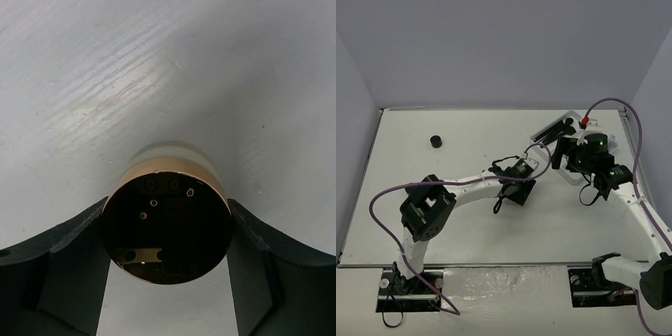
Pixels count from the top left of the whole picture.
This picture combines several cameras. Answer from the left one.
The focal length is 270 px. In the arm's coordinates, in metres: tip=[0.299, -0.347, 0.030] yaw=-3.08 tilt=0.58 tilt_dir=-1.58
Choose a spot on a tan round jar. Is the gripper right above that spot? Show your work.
Tan round jar: at (165, 224)
Spot straight below the gripper: (170, 203)
Offset right in the image ≈ -0.003 m
Offset up in the image ≈ 0.005 m, ignoring height (the point only appears below the landing spot because of the viewpoint)
Image right, in the arm's axes = (cos(yaw), sin(yaw)) = (cos(-3.08), sin(-3.08)) = (-0.998, -0.062)
Image up, in the arm's axes = (-sin(yaw), cos(yaw)) = (0.062, -0.998)
Move = offset right × image right + offset up × image up = -0.003 × (-0.998, -0.062) + 0.005 × (0.062, -0.998) = (0.003, -0.005) m
Target = tip + move = (0.299, -0.347) + (0.003, -0.005) = (0.302, -0.352) m
Length of the move = √(0.003² + (-0.005)²) = 0.006 m
Lined up (within 0.02 m)? 0.006 < 0.02, so yes
